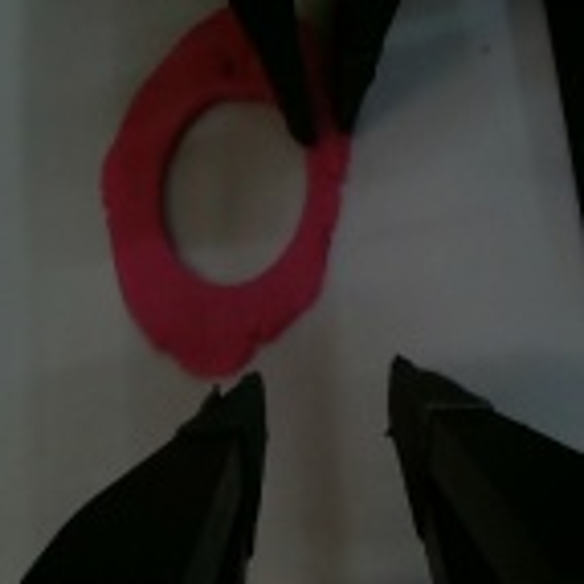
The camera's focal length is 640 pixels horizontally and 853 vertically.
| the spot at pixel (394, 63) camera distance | 23 cm |
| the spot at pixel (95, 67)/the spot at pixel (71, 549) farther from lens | the spot at pixel (95, 67) |
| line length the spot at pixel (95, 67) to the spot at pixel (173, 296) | 8 cm |
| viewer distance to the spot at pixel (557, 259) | 21 cm |
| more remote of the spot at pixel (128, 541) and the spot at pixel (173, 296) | the spot at pixel (173, 296) |
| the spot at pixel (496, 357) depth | 20 cm |
